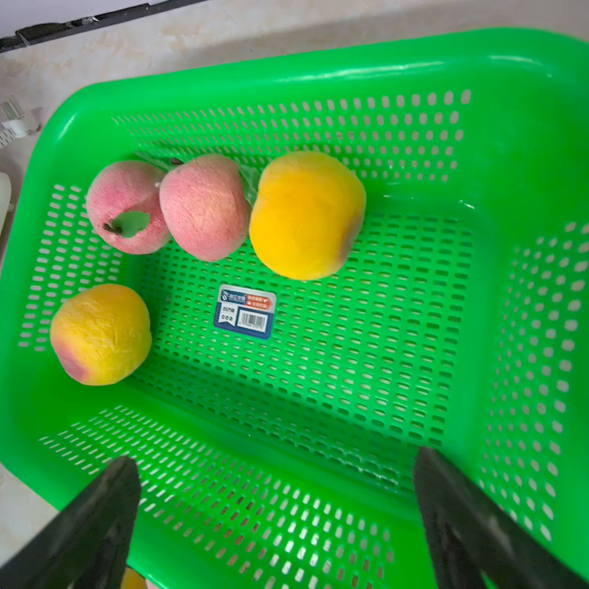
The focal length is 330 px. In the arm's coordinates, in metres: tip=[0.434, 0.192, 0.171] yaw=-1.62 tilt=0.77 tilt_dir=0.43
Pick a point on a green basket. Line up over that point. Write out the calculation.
Green basket: at (478, 342)
Spot straight below the gripper: (366, 406)
Gap right in the image ≈ 0.071 m
Gap up in the image ≈ 0.041 m
Image right, in the arm's axes = (cos(yaw), sin(yaw)) = (cos(-1.62), sin(-1.62)) = (-0.049, -0.999)
Image up, in the arm's axes = (-sin(yaw), cos(yaw)) = (0.999, -0.049)
Move = gap right × image right + gap up × image up = 0.071 × (-0.049, -0.999) + 0.041 × (0.999, -0.049) = (0.037, -0.073) m
Goal = tip + move = (0.434, 0.192) + (0.037, -0.073) = (0.471, 0.119) m
Length of the move = √(0.037² + (-0.073)²) = 0.082 m
Already lined up (within 0.02 m)? 0.082 ≥ 0.02, so no
